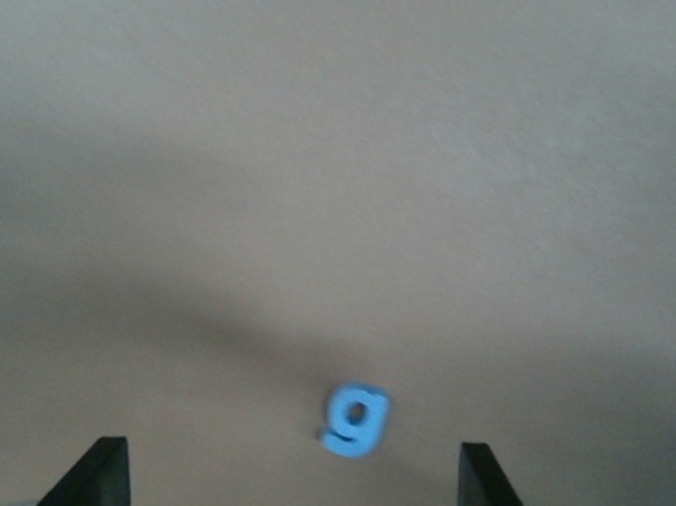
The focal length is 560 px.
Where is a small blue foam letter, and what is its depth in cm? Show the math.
Position in the image: (356, 414)
Endpoints: (346, 455), (364, 384)
Span in the image = sqrt((364 - 346)^2 + (455 - 384)^2) = 73 px
True span: about 3.4 cm
Depth = focal length * true span / span in the image = 560 * 3.4 / 73 = 26.1 cm
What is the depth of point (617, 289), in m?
0.25
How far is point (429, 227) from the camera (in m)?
0.24
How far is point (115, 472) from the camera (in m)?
0.14
